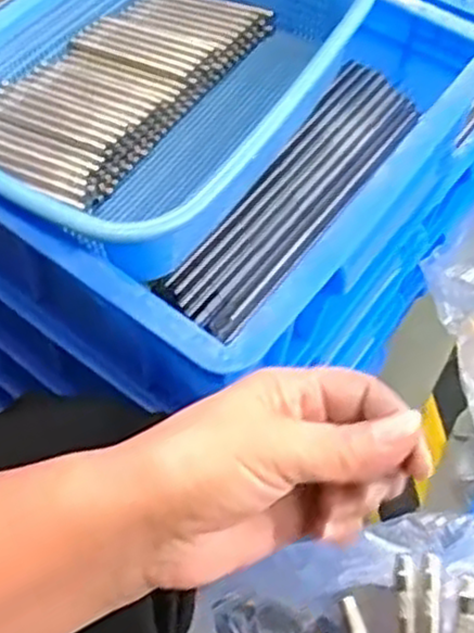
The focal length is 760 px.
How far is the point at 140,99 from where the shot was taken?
0.493 m

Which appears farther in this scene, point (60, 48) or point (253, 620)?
point (253, 620)

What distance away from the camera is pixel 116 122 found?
0.474 metres

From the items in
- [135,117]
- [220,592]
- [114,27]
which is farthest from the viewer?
[220,592]

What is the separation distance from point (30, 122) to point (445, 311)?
555 mm

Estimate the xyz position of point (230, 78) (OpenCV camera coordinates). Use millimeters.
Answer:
(-5, -173, 541)

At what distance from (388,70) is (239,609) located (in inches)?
18.27

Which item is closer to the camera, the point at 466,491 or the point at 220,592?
the point at 220,592

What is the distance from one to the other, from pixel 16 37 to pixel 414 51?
0.897 ft

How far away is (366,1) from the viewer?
18.30 inches

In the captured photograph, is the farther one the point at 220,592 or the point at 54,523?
the point at 220,592

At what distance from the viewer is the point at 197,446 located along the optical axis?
300 mm

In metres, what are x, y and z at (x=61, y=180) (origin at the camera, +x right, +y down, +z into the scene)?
(-0.103, -0.079, 0.437)

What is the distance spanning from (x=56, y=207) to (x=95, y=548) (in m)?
0.163

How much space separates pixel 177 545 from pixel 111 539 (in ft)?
0.084

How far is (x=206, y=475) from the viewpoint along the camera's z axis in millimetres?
294

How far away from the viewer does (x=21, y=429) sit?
1.298 feet

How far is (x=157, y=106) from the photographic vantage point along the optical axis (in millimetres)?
492

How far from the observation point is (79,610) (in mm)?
314

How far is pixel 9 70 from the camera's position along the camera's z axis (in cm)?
48.5

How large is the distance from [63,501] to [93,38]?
357mm

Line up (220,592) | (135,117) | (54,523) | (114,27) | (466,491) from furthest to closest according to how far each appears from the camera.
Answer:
(466,491)
(220,592)
(114,27)
(135,117)
(54,523)

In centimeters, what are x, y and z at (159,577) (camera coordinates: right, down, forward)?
(-3.0, 9.9, 31.1)
